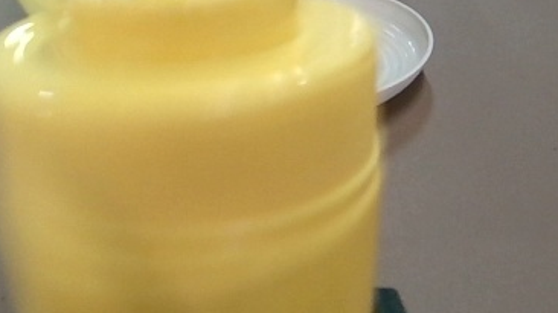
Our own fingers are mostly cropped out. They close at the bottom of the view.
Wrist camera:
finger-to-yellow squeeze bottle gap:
9.6 centimeters.
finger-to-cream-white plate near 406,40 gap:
30.6 centimeters.
